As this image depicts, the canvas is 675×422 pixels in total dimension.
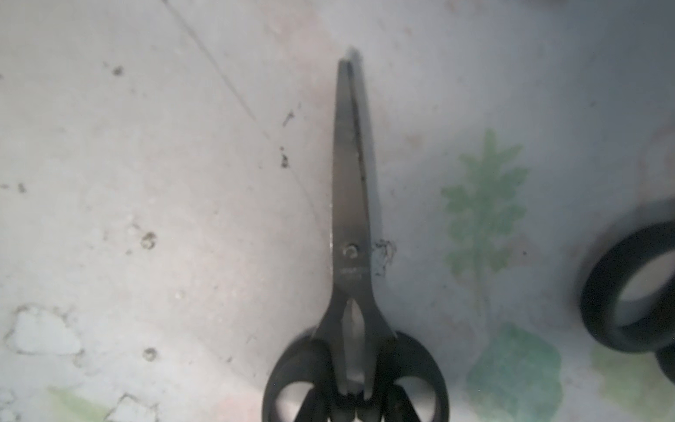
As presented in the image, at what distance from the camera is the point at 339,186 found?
0.072 m

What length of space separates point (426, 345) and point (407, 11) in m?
0.082

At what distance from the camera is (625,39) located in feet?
0.211

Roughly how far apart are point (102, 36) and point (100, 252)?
49 mm

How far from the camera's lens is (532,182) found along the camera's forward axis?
0.073 metres

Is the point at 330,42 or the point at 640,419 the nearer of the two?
the point at 330,42

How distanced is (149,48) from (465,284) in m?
0.094

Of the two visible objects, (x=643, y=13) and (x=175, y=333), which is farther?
(x=175, y=333)

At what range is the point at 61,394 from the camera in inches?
3.66

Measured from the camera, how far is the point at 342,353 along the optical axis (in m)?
0.083

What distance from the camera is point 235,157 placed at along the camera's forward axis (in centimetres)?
7.3

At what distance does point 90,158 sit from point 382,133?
0.071 m

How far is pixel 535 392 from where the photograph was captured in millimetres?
91

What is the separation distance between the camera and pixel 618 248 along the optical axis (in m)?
0.076

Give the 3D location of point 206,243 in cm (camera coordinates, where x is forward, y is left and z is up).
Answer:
(7.9, 3.5, -0.8)

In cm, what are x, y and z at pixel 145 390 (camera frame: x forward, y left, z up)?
(9.2, 6.2, -5.4)

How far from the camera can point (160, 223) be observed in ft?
0.254

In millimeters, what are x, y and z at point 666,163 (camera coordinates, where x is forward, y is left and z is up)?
(71, -82, 11)

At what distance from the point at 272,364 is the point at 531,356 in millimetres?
81
